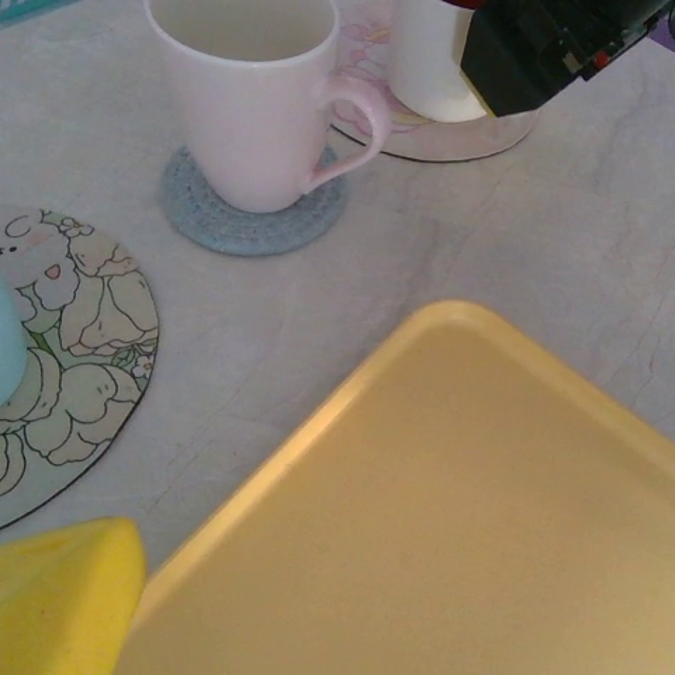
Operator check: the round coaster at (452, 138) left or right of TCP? Right.
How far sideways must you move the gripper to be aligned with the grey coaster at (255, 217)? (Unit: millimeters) Left 90 mm.
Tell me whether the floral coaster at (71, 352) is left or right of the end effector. Left.
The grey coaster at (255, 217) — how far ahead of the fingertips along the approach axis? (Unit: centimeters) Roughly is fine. 24 cm.
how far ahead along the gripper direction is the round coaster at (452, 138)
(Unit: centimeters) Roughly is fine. 33 cm.
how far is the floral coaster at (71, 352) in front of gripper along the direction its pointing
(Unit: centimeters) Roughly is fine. 16 cm.
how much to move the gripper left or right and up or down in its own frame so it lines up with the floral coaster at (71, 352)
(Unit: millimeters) Left 162 mm, down 47 mm.
